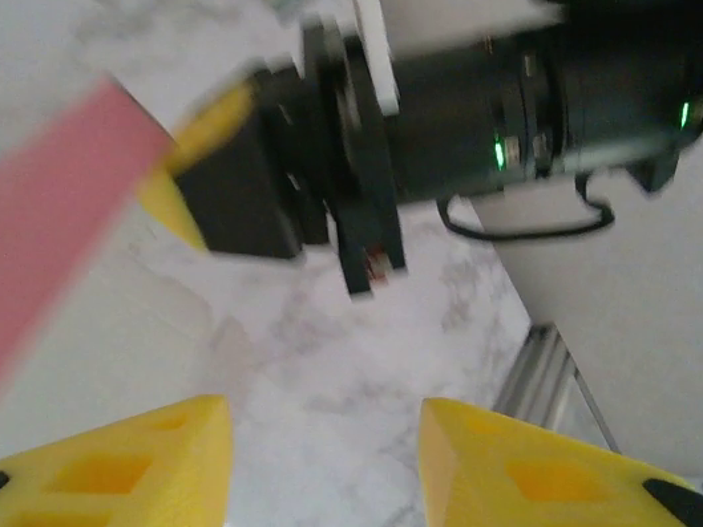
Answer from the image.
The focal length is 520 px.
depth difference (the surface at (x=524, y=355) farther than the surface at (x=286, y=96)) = 48.4 cm
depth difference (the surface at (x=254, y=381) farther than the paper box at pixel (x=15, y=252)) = 20.0 cm
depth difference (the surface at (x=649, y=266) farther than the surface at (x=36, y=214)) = 49.2 cm
